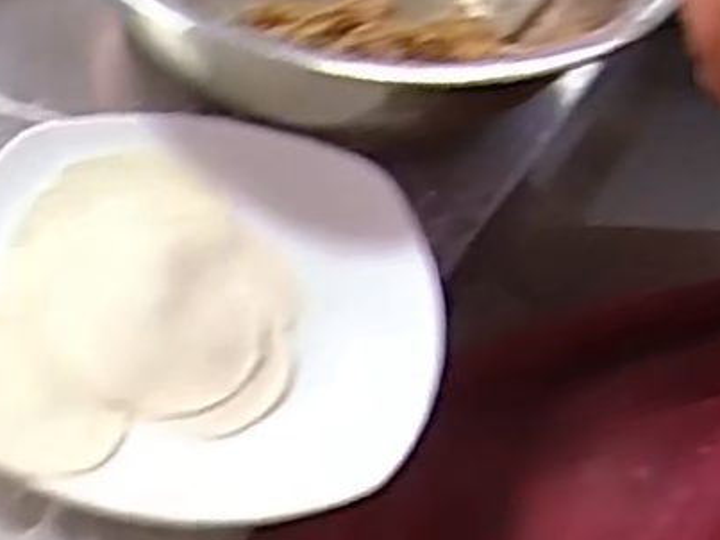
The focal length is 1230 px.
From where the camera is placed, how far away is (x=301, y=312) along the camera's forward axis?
471 mm

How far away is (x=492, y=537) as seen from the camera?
21.51 inches

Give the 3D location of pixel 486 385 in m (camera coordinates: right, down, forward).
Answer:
(0.058, 0.054, 0.596)

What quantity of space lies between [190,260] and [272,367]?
0.170 feet

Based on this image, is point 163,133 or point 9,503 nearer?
point 9,503

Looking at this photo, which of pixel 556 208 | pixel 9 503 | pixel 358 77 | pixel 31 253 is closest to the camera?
pixel 9 503

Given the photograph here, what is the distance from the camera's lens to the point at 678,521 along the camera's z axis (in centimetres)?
51.8

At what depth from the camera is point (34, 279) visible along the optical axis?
44.2 cm

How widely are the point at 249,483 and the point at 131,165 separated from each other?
138 mm

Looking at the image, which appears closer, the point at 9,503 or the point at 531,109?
the point at 9,503

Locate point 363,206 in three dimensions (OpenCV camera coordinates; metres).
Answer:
(0.001, -0.026, 0.495)

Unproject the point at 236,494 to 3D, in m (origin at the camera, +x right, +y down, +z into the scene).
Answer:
(-0.042, 0.076, 0.421)

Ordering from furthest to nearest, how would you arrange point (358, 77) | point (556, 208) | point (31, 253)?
1. point (556, 208)
2. point (358, 77)
3. point (31, 253)

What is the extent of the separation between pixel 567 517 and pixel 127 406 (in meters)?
0.213

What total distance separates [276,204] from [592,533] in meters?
0.188

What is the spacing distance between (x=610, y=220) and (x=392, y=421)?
35.3 cm

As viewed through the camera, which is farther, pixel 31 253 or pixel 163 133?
pixel 163 133

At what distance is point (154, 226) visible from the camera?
1.519 feet

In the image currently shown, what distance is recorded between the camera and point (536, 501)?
0.545 m

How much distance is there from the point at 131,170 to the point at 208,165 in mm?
38

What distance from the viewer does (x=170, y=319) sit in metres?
0.435

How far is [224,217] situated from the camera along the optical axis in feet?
1.552

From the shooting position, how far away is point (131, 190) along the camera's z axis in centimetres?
47.3
